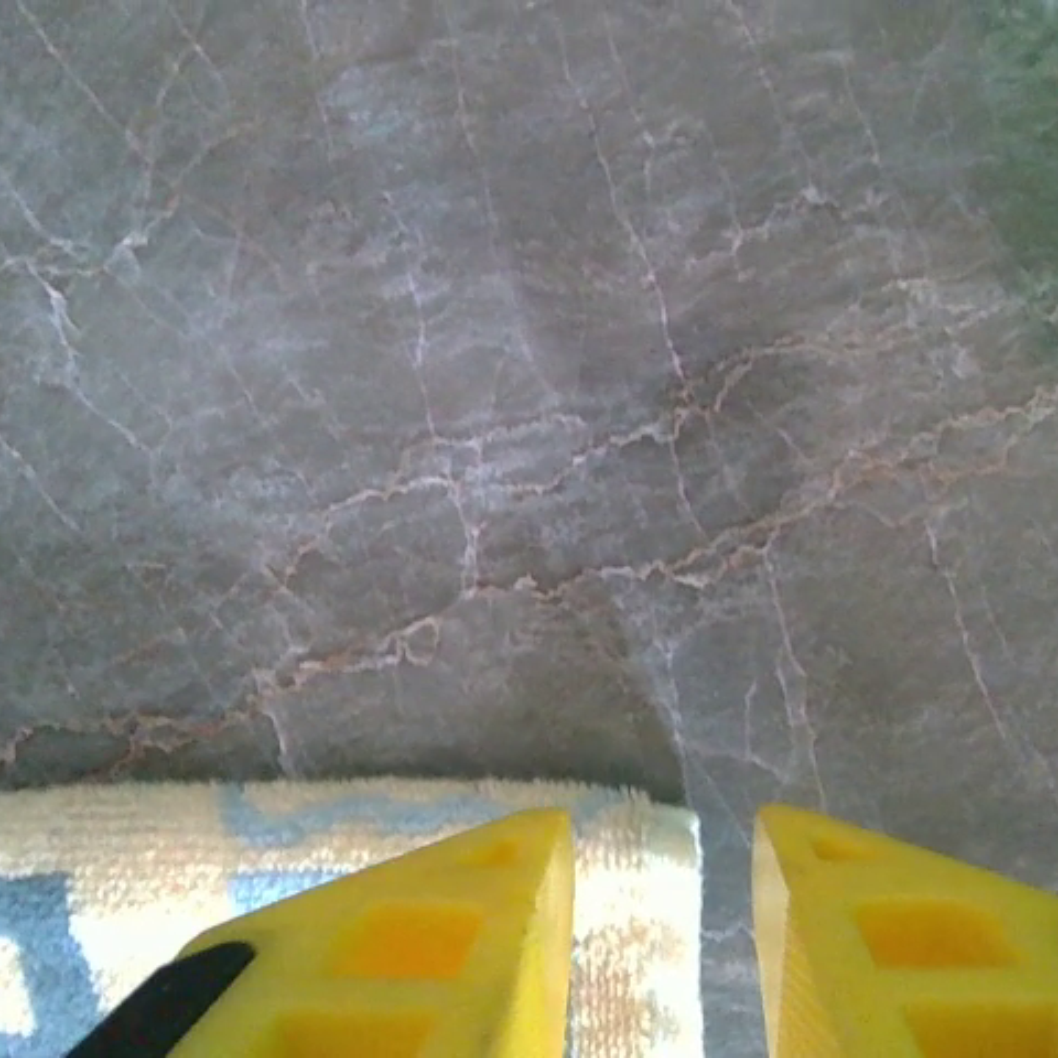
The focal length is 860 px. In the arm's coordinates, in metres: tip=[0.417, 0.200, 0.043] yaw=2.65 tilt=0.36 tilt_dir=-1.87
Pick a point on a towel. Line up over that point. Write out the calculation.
Towel: at (80, 887)
Spot straight below the gripper: (674, 763)
Error right in the picture ≈ -0.077 m
Error up in the picture ≈ -0.014 m
Picture right, in the arm's axes = (cos(yaw), sin(yaw)) = (cos(2.65), sin(2.65)) = (-0.882, 0.472)
Picture up, in the arm's axes = (-sin(yaw), cos(yaw)) = (-0.472, -0.882)
Move = error right * picture right + error up * picture up = -0.077 * (-0.882, 0.472) + (-0.014) * (-0.472, -0.882) = (0.075, -0.024) m
Goal = tip + move = (0.417, 0.200) + (0.075, -0.024) = (0.492, 0.176) m
Distance to move = sqrt(0.075^2 + (-0.024)^2) = 0.079 m
Lined up to begin with (within 0.02 m)? 0.079 >= 0.02, so no
